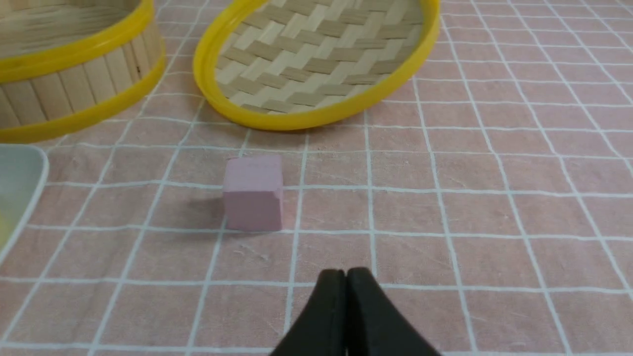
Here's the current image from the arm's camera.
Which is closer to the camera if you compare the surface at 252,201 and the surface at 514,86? surface at 252,201
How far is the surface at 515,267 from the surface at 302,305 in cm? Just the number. 13.0
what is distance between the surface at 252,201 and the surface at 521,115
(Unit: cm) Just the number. 25.6
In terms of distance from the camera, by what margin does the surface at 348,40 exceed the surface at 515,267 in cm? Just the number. 13.5
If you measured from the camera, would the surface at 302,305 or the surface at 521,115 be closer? surface at 302,305
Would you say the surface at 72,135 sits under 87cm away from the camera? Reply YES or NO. YES
